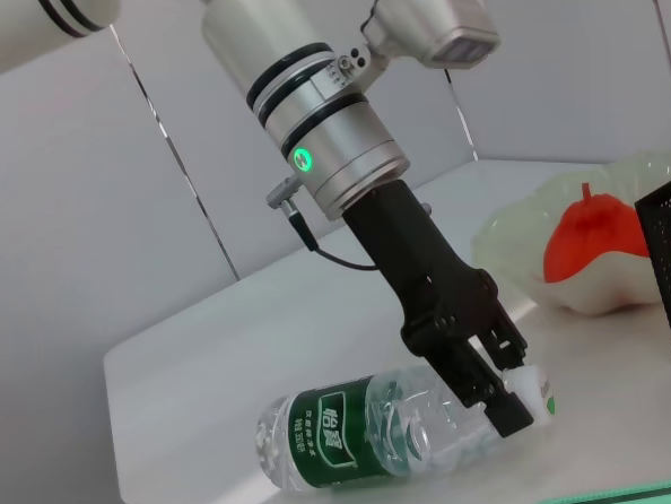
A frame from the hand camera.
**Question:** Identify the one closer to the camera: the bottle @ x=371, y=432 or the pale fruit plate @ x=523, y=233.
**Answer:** the bottle

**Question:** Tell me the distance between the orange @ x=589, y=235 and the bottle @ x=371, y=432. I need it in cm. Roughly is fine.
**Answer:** about 22 cm

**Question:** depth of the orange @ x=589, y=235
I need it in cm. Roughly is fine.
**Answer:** about 49 cm

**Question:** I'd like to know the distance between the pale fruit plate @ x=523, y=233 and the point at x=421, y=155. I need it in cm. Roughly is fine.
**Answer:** about 45 cm

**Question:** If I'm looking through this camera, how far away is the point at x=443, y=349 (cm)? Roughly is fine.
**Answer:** about 34 cm

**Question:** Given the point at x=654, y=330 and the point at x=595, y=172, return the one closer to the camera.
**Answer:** the point at x=654, y=330

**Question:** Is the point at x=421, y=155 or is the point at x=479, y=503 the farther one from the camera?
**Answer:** the point at x=421, y=155

